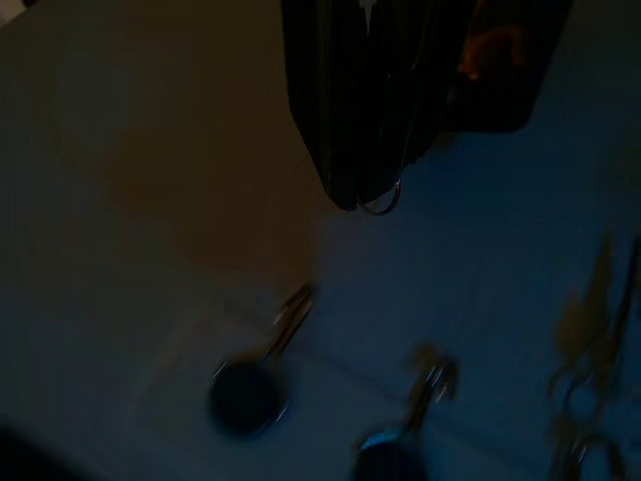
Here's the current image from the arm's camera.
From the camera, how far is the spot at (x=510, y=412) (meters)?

0.107

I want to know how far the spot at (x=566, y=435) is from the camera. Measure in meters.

0.106

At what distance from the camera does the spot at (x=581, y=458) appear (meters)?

0.104

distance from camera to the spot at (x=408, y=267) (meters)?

0.121

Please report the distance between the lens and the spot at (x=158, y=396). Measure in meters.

0.104

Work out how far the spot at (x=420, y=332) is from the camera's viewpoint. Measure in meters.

0.114

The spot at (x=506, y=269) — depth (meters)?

0.123

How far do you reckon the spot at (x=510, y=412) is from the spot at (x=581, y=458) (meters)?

0.021

